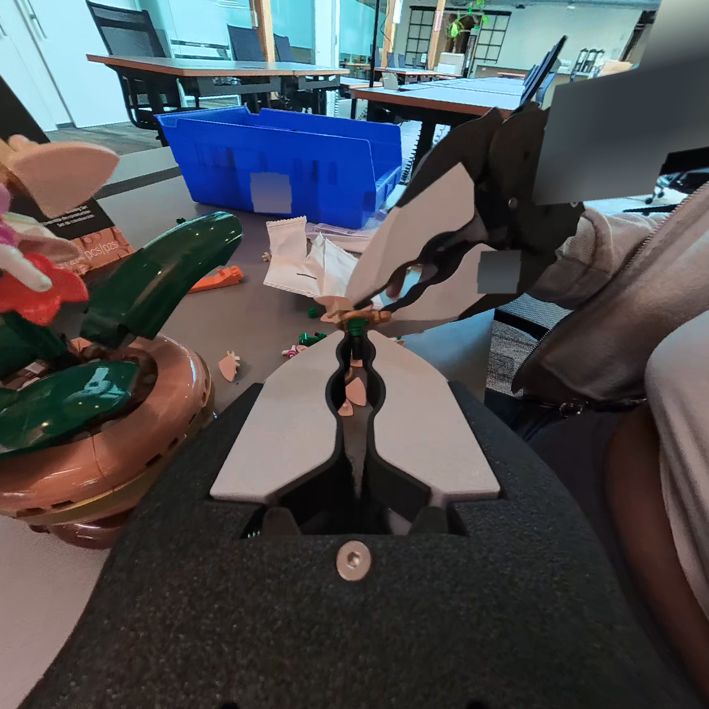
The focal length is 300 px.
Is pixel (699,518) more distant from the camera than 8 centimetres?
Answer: yes
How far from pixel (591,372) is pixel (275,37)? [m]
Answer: It's about 5.324 metres.
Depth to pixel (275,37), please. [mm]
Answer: 3674 millimetres or so.
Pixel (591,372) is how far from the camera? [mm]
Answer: Around 290 millimetres.
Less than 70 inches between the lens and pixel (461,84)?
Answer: no
